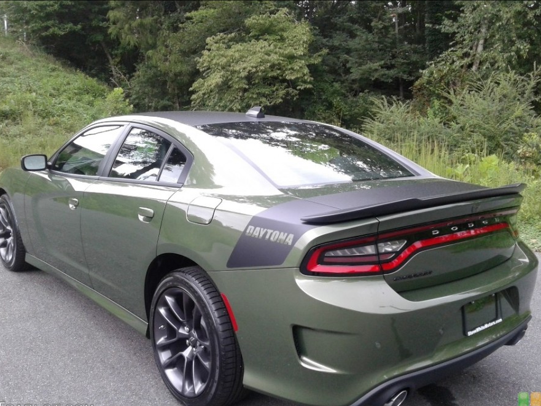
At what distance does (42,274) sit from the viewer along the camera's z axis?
4.76 metres

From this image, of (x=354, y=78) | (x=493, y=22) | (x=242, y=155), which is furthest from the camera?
(x=354, y=78)

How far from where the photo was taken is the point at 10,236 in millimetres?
4798

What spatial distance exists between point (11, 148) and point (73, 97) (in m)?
10.9

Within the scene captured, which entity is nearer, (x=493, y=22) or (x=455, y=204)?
(x=455, y=204)

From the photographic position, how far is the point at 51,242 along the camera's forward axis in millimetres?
3889

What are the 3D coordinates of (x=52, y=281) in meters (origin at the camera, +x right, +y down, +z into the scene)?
(-1.94, 0.69, 4.58)

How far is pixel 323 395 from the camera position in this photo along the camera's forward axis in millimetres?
2059

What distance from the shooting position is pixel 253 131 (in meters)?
3.22

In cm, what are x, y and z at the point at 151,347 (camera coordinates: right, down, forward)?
(-74, 90, 320)

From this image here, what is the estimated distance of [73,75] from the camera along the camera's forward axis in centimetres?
2838

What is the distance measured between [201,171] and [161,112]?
3.53 ft

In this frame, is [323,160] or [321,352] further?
[323,160]

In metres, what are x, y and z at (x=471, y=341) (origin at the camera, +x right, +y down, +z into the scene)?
(0.88, 0.60, 2.25)

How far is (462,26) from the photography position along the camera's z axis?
19.2 meters

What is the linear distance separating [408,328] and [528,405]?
1120 mm

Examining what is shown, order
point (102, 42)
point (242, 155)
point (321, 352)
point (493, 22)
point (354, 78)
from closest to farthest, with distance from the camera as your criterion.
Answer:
point (321, 352) < point (242, 155) < point (493, 22) < point (354, 78) < point (102, 42)

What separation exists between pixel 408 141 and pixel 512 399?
8467mm

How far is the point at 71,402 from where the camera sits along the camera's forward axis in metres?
2.70

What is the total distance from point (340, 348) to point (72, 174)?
2.56 m

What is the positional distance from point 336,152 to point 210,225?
1087mm

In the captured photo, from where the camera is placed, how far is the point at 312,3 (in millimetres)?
30504

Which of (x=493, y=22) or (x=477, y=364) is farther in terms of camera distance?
(x=493, y=22)
